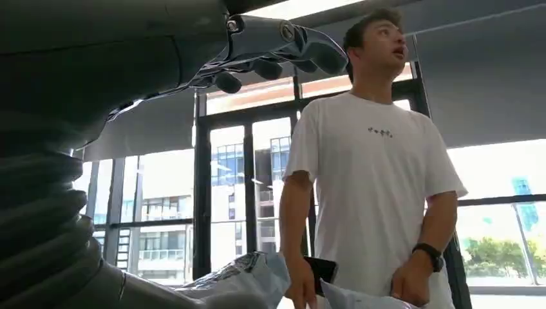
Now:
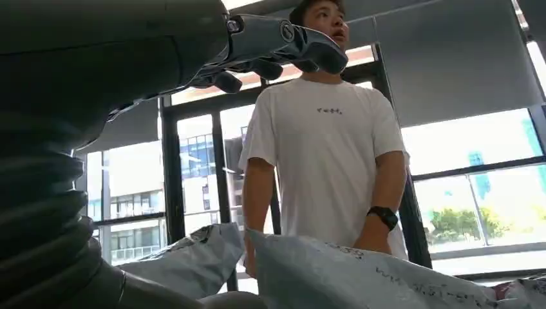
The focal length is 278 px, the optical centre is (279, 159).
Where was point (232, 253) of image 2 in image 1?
[279, 288]
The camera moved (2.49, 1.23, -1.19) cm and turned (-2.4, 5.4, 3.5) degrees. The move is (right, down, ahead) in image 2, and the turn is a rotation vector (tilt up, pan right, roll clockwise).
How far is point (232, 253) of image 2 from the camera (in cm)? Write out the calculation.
Match in image 1: (279, 288)
Lens distortion: small
With the camera's turn undone = (279, 288) rotated by (2.4, -5.4, -3.5) degrees = (260, 275)
Shift in x = 260 - 232 = 28 px
Pixels from centre = 260 - 279 = -19 px
Depth = (focal length · move right - pixels from centre · move ahead) / shift = (278 · 2.49 - (-19) · (-1.19)) / 28 = (692.22 - 22.61) / 28 = 669.61 / 28 = 23.9 cm
